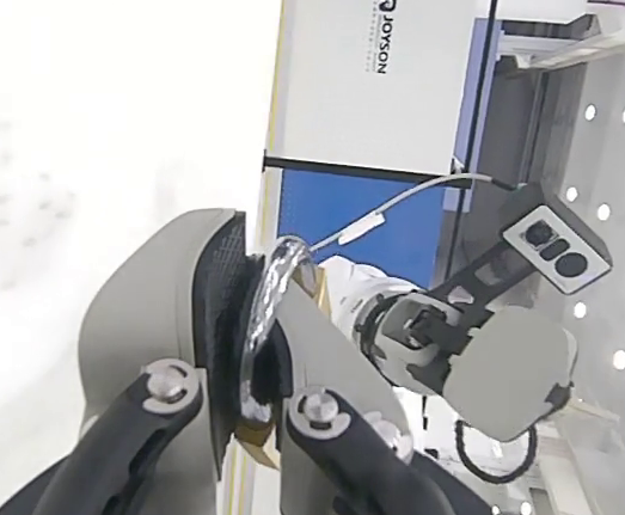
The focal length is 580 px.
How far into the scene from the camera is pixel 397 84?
119.21 inches

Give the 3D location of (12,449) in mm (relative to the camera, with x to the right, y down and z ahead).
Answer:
(-149, 96, 269)

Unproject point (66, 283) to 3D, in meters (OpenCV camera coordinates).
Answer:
(-0.128, 0.014, 0.287)

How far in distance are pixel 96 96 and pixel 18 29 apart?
0.227ft

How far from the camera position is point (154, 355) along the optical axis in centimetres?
9.8

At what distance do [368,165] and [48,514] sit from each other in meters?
3.176

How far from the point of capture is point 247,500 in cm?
405.7

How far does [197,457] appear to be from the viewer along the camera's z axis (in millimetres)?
92

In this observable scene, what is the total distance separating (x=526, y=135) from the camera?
6.845 metres

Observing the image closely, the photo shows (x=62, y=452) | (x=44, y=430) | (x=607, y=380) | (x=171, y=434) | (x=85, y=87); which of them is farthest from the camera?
(x=607, y=380)

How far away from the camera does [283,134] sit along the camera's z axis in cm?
323.7

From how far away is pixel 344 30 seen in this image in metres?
3.008

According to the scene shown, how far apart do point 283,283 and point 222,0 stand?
393mm

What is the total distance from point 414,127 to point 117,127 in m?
2.904

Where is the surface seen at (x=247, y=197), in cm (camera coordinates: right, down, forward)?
(-7.3, -6.8, 64.7)

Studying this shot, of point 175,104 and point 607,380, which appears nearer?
point 175,104

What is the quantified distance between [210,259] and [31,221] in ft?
0.581

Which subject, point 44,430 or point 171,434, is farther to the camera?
point 44,430

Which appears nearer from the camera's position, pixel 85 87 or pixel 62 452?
pixel 85 87

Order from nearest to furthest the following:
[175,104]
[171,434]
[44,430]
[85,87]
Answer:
1. [171,434]
2. [85,87]
3. [44,430]
4. [175,104]

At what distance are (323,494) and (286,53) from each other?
3.231m

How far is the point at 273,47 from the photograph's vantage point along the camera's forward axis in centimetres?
63.6

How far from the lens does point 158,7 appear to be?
33.5 cm
